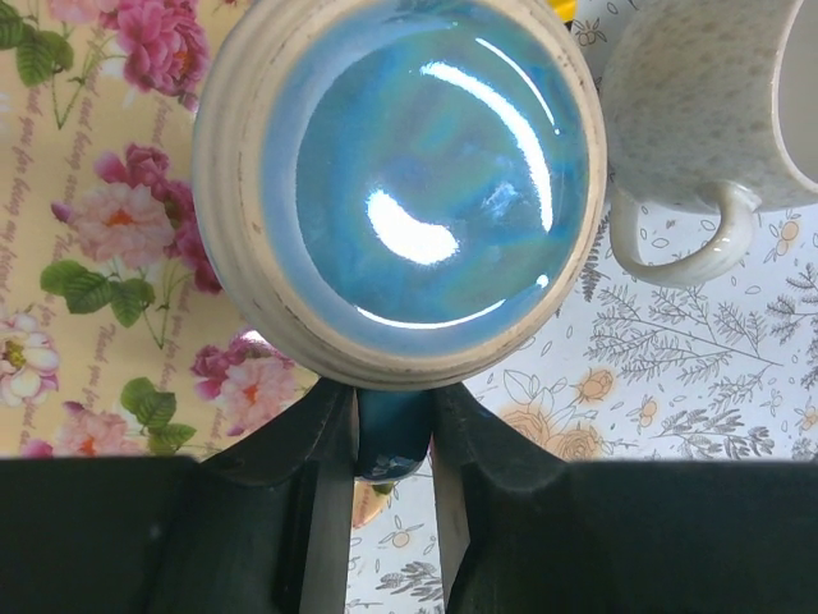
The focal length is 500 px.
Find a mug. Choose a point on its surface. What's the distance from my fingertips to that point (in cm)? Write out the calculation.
Where the fingertips would meet: pixel (394, 372), depth ≈ 14.9 cm
Mug: pixel (399, 154), depth ≈ 8.7 cm
Forward = object depth - fingertip depth = 8.7 - 14.9 = -6.2 cm
Right of the fingertips ≈ 0.1 cm
Down from the fingertips ≈ -4.5 cm
Straight-line distance = √(forward² + right² + down²) = √((-6.2)² + 0.1² + (-4.5)²) = 7.7 cm
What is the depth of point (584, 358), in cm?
26.6
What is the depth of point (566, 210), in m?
0.099
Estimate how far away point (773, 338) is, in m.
0.306
